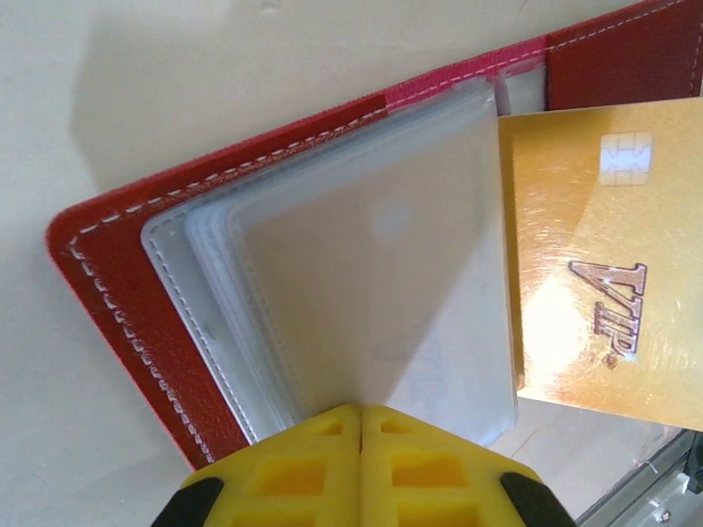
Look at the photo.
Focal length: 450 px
> Distance of the point at <136, 222> from the lens in cm?
6.6 cm
> Quick sanity check: the point at <356, 466> more than 9 cm out from the camera? Reply YES or NO.
NO
> Estimate depth: the point at <467, 158>. I need it in cm.
8.3 cm
